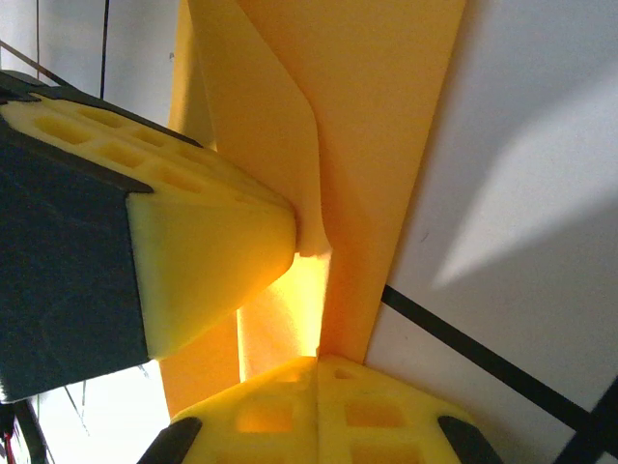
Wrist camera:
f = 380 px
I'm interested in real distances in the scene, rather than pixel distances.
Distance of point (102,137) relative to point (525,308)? They're about 8.8 cm apart.
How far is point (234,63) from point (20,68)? They're about 24.2 cm apart.
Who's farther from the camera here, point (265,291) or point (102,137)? Looks like point (265,291).
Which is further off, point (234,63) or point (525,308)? Point (234,63) is more distant.
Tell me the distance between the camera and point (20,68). The camera is 25.3 cm from point (20,68).
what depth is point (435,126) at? It's about 7.0 cm away.
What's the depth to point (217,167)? 9.7 cm or so.
